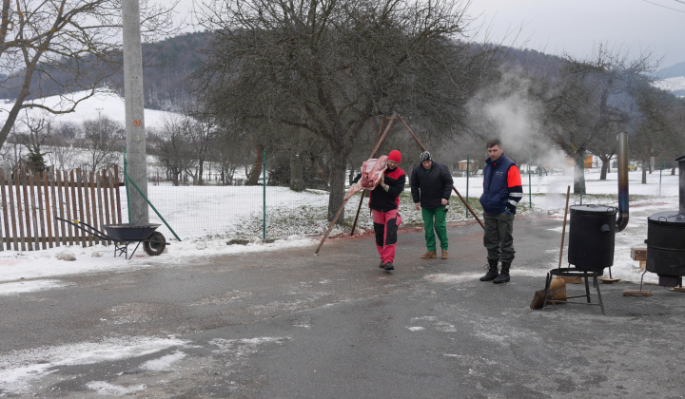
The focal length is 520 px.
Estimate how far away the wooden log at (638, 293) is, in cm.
652.3
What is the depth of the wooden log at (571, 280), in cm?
738.7
